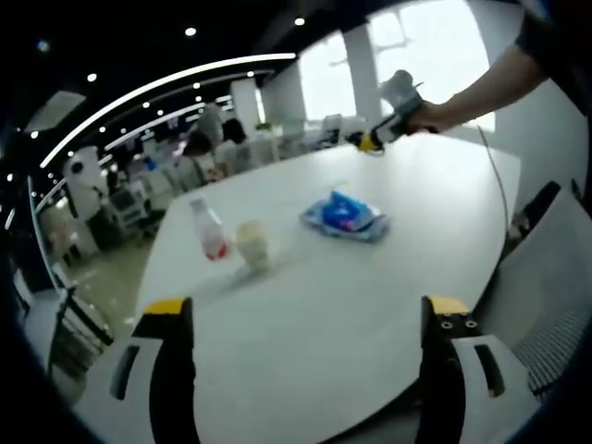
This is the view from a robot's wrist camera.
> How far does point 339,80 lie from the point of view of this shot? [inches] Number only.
120.6
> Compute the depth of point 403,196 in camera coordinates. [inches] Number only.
21.2
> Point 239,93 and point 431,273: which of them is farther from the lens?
point 239,93
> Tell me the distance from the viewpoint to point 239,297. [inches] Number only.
12.3
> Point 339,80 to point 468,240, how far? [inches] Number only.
151.3
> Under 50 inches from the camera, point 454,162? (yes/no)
yes
